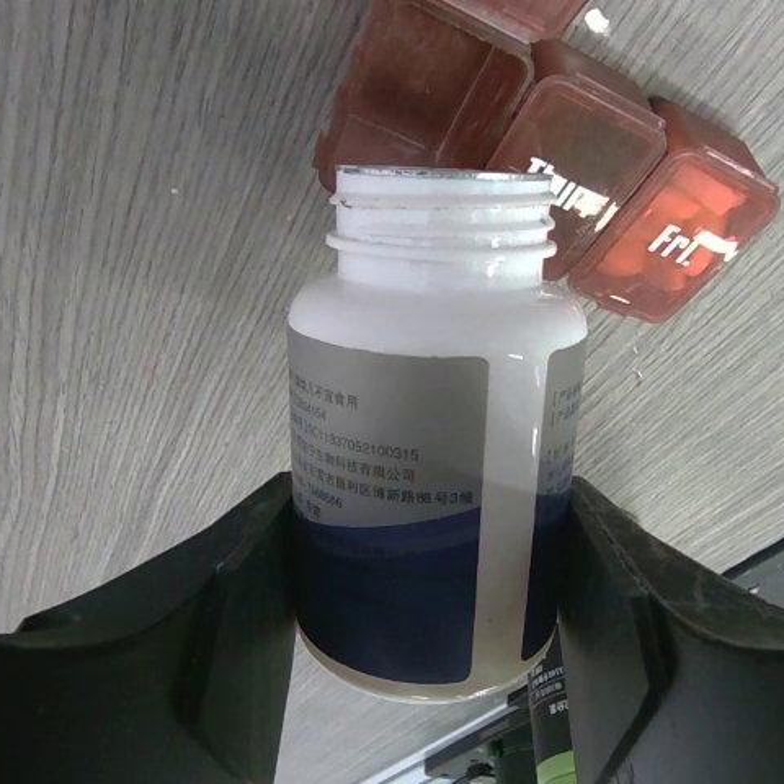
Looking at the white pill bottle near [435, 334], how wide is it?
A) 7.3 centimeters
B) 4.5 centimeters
B
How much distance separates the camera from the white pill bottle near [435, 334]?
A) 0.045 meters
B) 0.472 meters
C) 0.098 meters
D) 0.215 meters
C
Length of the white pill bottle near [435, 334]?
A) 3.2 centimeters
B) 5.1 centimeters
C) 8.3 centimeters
C
